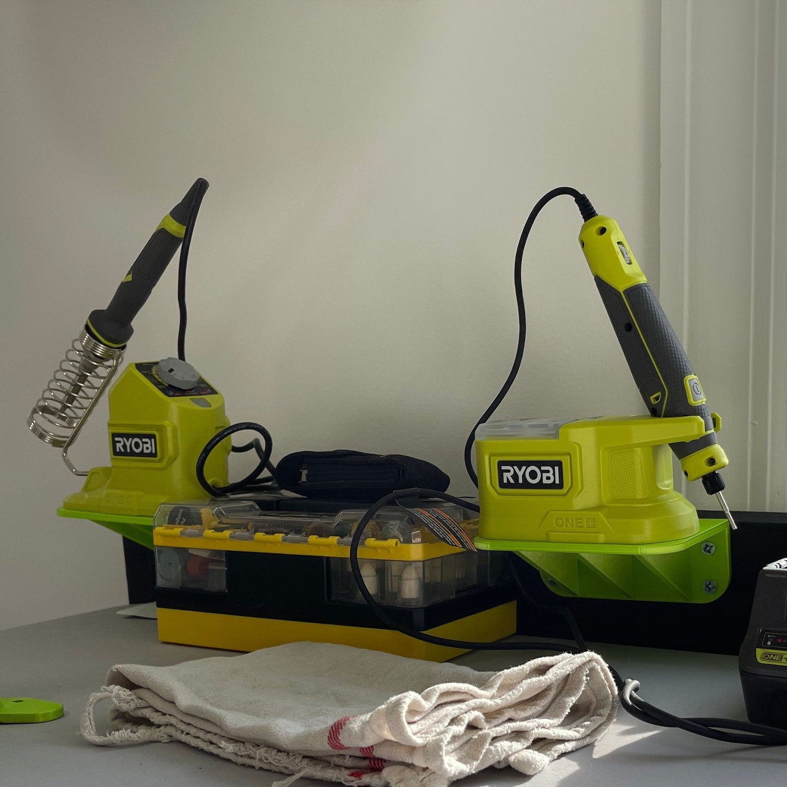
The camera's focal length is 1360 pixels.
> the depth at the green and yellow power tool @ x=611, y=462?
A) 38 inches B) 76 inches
A
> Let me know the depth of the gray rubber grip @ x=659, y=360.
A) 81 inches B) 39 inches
B
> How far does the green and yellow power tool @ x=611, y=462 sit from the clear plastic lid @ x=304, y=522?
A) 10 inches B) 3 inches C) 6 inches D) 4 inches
A
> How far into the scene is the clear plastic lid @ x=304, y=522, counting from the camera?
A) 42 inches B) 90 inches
A
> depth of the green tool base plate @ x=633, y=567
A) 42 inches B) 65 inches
A
